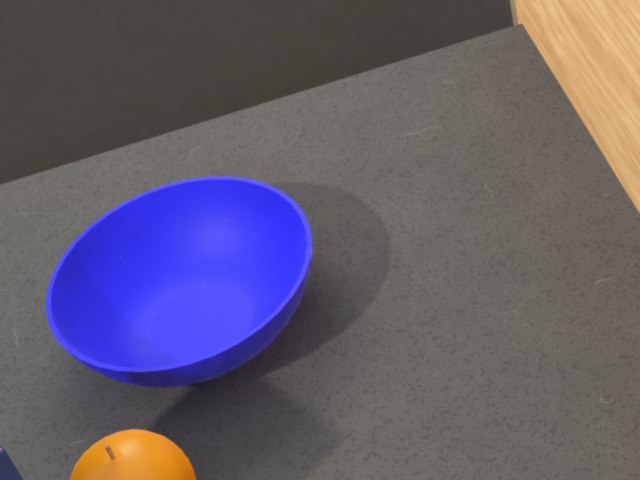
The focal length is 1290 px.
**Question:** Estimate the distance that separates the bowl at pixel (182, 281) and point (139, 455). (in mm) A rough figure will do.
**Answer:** 195

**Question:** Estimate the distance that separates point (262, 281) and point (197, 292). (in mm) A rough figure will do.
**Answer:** 44

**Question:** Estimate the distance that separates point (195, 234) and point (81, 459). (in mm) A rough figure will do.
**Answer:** 212

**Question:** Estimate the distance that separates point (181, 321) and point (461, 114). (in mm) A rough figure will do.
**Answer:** 252

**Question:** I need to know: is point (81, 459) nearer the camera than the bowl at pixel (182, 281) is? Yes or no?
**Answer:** Yes

